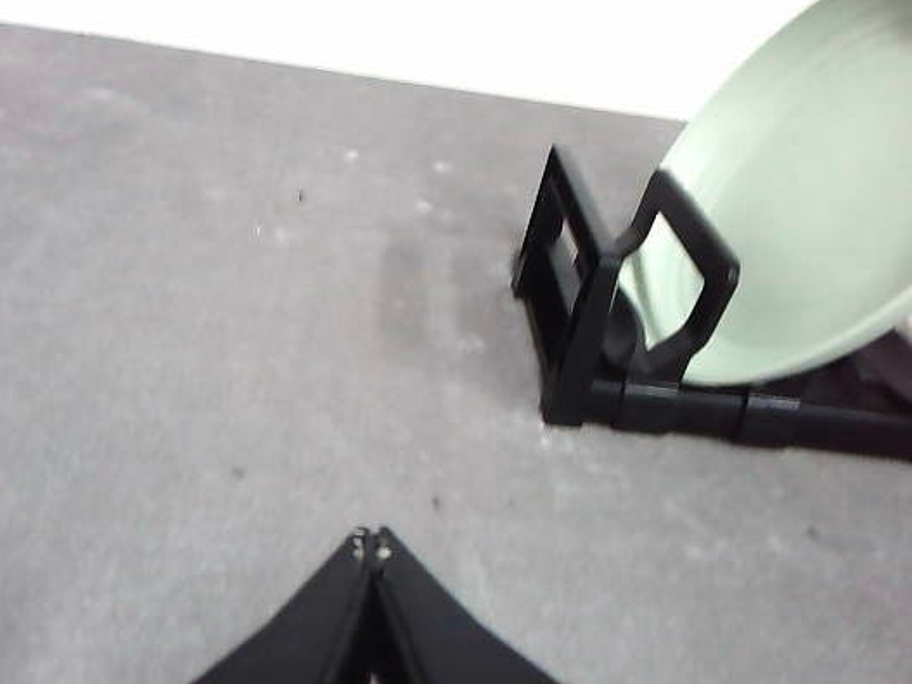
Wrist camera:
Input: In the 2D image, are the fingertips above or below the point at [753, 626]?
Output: Above.
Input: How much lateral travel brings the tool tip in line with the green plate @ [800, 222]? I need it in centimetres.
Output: 19 centimetres right.
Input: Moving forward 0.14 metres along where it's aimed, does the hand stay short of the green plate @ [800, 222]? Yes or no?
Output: yes
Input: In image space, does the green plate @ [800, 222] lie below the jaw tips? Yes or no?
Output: No.
